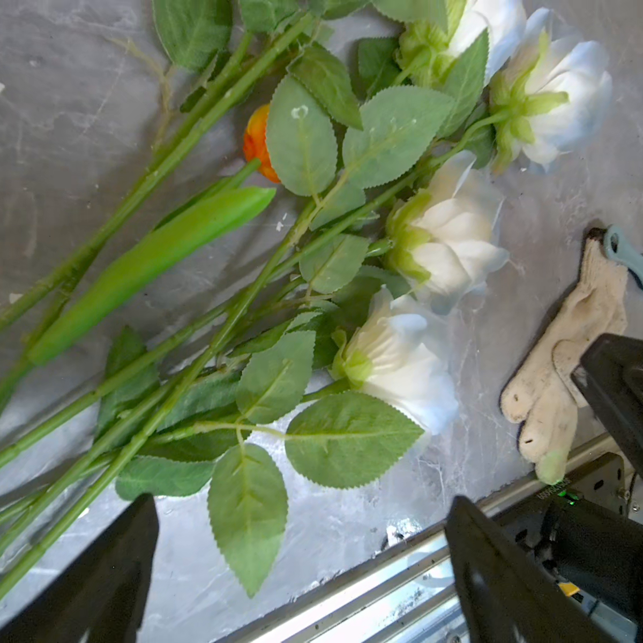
Estimate the leaf at [247, 512]'s real width, not how big it looks in the image. Use a full sentence.
Answer:
A gripper closing on the leaf at [247, 512] needs an opening of about 3.2 cm.
Tell me how far it is between the leaf at [247, 512] and the loose stems at [46, 282]. Use a full sentence.
Answer:
A straight line from the leaf at [247, 512] to the loose stems at [46, 282] would be 12.3 cm long.
